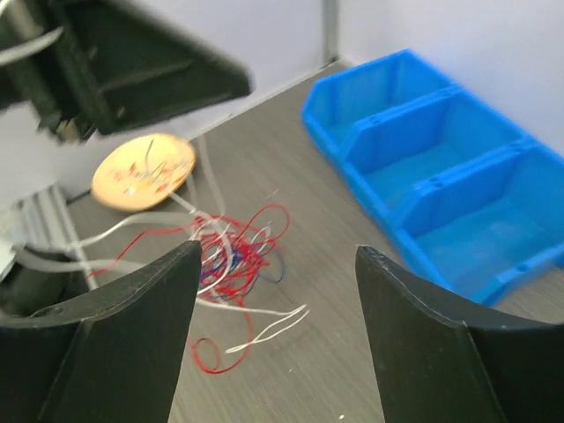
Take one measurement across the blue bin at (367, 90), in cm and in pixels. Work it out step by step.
Real size ~ 24.6 cm
Opposite edges: (310, 132), (420, 59)
Size in the image = sqrt((420 - 310)**2 + (132 - 59)**2) = 132 px
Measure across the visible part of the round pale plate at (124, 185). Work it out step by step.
Real size ~ 19.4 cm
Opposite edges: (106, 205), (179, 138)
Size in the image = sqrt((179 - 106)**2 + (205 - 138)**2) = 99 px
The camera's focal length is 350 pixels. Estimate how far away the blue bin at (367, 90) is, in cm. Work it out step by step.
Distance = focal length * real size / size in the image = 350 * 24.6 / 132 = 65.2 cm
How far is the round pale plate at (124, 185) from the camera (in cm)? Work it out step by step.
Distance = focal length * real size / size in the image = 350 * 19.4 / 99 = 68.6 cm
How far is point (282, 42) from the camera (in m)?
0.813
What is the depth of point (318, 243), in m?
0.554
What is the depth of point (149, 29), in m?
0.168
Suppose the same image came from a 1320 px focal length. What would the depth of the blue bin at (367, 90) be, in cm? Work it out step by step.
Distance = focal length * real size / size in the image = 1320 * 24.6 / 132 = 246.0 cm
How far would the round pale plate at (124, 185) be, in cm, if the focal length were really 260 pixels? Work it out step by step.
Distance = focal length * real size / size in the image = 260 * 19.4 / 99 = 50.9 cm
